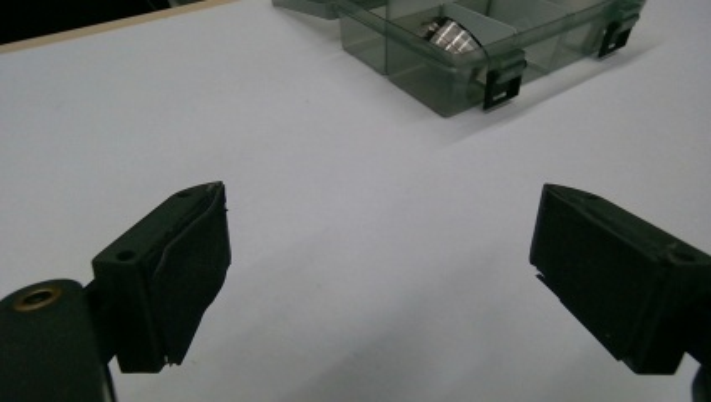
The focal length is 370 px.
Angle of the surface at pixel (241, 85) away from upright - 90 deg
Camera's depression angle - 46 deg
